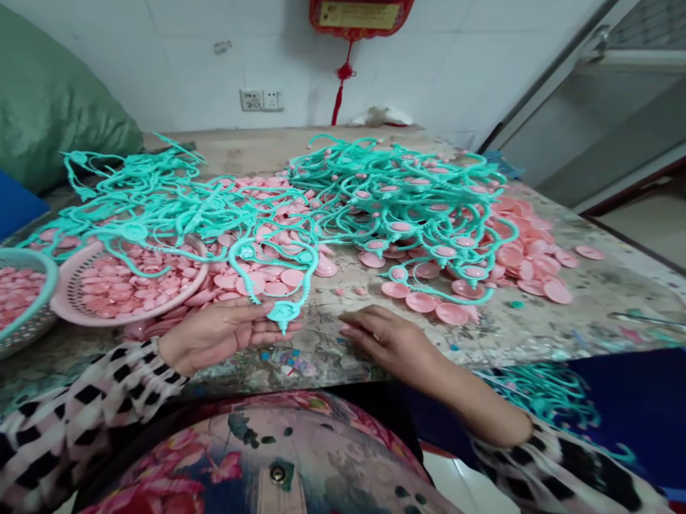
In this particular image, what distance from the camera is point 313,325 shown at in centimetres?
36.1

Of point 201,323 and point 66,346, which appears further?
point 66,346

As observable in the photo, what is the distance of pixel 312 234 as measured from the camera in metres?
0.452

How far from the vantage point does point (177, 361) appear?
180 mm

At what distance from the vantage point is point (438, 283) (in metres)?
0.476

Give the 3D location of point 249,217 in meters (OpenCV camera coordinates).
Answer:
(-0.176, -0.102, 0.403)

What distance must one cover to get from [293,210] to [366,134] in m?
0.784

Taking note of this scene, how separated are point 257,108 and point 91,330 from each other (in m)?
1.137

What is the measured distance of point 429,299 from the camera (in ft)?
1.416

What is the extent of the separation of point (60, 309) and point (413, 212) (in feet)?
1.910

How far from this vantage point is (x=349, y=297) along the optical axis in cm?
41.1

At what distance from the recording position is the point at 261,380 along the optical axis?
290mm

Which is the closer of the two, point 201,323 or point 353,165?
point 201,323

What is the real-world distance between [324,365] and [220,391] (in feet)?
0.478

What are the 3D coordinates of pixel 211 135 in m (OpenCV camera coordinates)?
(-0.561, -0.707, 0.867)

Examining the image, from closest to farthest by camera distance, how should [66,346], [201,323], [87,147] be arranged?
1. [201,323]
2. [66,346]
3. [87,147]

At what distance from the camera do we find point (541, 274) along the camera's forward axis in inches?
20.61

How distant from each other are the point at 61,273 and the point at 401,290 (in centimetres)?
54.1

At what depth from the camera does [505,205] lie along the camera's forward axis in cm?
61.7

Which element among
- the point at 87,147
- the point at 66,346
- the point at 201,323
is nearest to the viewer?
the point at 201,323

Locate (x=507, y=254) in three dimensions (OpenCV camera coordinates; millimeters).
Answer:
(272, -6, 489)

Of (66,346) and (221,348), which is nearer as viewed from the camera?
(221,348)

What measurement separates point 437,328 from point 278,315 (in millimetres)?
267
